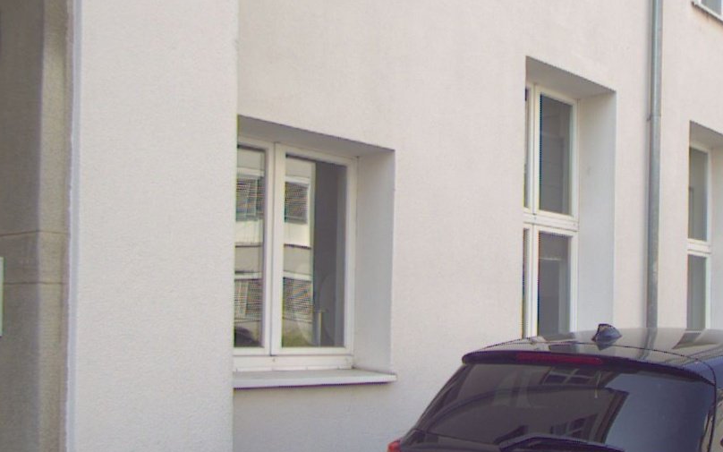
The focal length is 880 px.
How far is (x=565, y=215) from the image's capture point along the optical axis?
8117 millimetres

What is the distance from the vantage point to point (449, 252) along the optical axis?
636 cm

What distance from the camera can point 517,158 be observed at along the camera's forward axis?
7.68m

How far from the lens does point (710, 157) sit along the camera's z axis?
10064 mm

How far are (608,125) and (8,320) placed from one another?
18.8 ft

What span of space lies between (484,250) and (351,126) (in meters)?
1.51

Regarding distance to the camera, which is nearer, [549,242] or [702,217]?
[549,242]

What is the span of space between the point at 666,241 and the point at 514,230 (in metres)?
2.51

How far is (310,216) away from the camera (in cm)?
769

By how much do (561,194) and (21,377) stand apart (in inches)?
219

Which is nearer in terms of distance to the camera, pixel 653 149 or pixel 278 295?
pixel 278 295

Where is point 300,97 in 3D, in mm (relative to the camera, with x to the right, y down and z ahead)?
(-355, -733, 5473)

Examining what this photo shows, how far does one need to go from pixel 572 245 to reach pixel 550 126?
45.9 inches

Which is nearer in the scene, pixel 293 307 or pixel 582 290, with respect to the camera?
pixel 293 307

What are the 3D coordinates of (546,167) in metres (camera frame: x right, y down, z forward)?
(1.77, -0.53, 8.37)

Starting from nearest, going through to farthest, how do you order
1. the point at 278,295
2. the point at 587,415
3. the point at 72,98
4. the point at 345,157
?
the point at 587,415, the point at 72,98, the point at 278,295, the point at 345,157

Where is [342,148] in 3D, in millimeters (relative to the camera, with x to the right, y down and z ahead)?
(-118, -504, 6153)

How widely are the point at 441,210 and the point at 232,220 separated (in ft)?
7.34

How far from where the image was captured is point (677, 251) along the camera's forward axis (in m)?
8.77

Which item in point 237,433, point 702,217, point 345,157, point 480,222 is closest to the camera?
point 237,433

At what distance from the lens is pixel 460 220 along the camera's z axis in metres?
6.44

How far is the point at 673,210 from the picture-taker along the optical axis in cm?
874

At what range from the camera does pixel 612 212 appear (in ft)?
25.9
